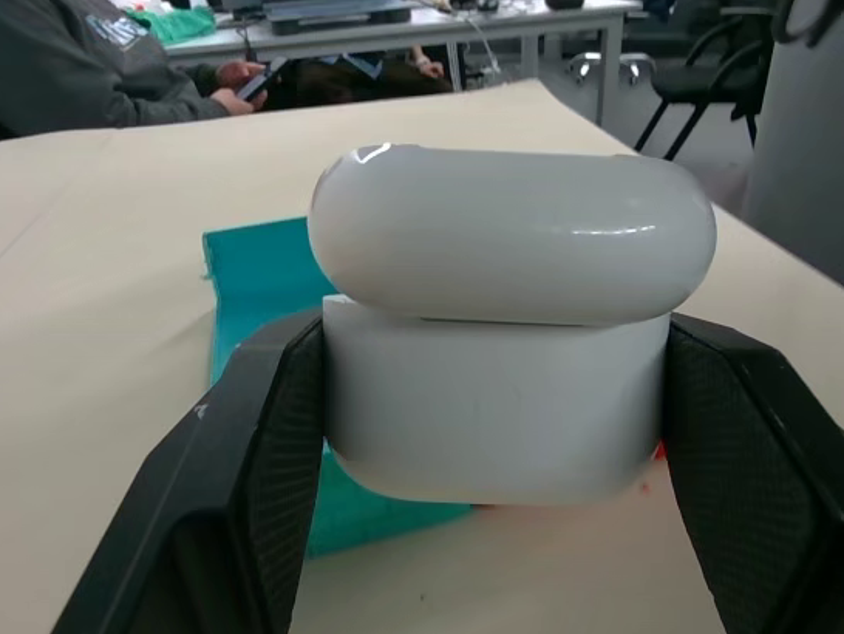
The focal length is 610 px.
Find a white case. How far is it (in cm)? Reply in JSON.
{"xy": [510, 334], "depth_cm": 8.3}
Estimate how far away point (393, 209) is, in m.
0.076
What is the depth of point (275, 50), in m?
1.196
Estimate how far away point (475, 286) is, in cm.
7.7
